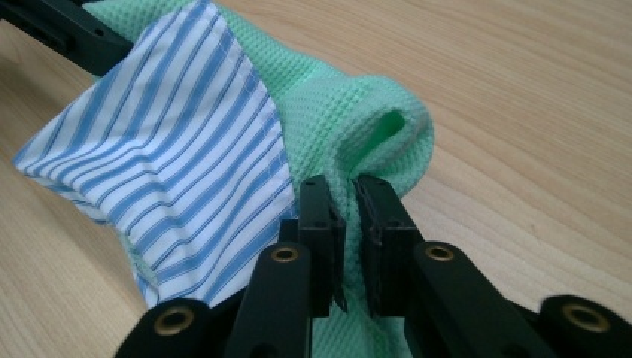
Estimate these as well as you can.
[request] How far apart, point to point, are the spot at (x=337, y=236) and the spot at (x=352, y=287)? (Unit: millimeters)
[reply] 17 mm.
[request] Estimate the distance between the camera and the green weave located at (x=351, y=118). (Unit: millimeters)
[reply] 92 mm.
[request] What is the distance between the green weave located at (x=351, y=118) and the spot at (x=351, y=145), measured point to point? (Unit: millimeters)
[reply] 8 mm.
